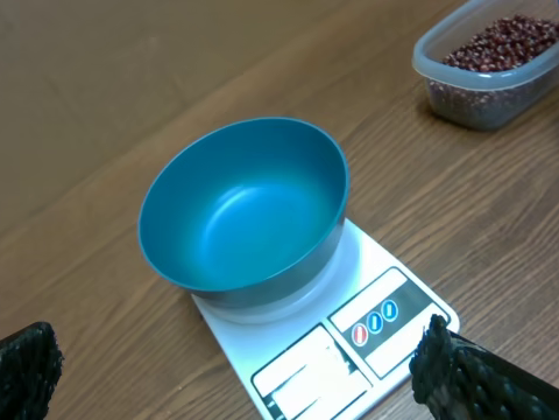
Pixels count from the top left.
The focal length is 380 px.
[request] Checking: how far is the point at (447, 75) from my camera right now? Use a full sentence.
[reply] The distance from the camera to the point at (447, 75) is 36 cm.
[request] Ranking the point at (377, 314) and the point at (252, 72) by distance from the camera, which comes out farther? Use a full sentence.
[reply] Of the point at (377, 314) and the point at (252, 72), the one farther from the camera is the point at (252, 72).
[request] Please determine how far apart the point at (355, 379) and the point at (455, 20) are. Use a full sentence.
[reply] The straight-line distance between the point at (355, 379) and the point at (455, 20) is 37 cm.
